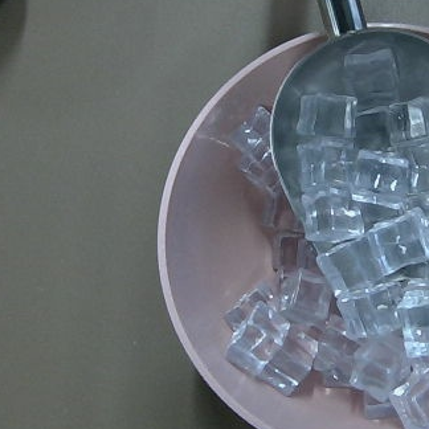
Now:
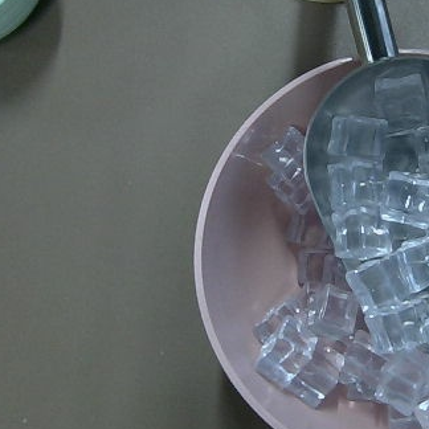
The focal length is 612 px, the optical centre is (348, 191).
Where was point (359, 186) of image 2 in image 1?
[329, 166]
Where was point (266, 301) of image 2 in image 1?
[239, 287]
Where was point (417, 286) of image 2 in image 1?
[390, 268]
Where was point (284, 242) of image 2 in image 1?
[257, 227]
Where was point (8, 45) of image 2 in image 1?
out of view
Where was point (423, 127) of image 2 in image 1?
[394, 104]
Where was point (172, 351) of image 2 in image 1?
[145, 341]
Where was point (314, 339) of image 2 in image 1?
[286, 325]
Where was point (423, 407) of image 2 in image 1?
[398, 392]
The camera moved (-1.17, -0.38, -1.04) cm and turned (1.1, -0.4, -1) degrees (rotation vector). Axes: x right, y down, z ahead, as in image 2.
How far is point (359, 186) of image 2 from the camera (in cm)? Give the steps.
In image 1: (329, 166)
Lens distortion: small
Corrected for the turn = (329, 166) rotated by (-1.1, 0.4, 1) degrees = (334, 177)
Parallax in x = 334 - 359 = -25 px
Pixels from centre = 334 - 348 = -14 px
Depth = (focal length * move right - pixels from centre * move ahead) / parallax = (612 * (-1.17) - (-14) * (-1.04)) / (-25) = (-716.04 - 14.56) / (-25) = -730.6 / (-25) = 29.2 cm
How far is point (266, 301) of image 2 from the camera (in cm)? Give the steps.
In image 1: (239, 287)
Lens distortion: small
Corrected for the turn = (239, 287) rotated by (-1.1, 0.4, 1) degrees = (241, 297)
Parallax in x = 241 - 266 = -25 px
Pixels from centre = 241 - 348 = -107 px
Depth = (focal length * move right - pixels from centre * move ahead) / parallax = (612 * (-1.17) - (-107) * (-1.04)) / (-25) = (-716.04 - 111.28) / (-25) = -827.32 / (-25) = 33.1 cm
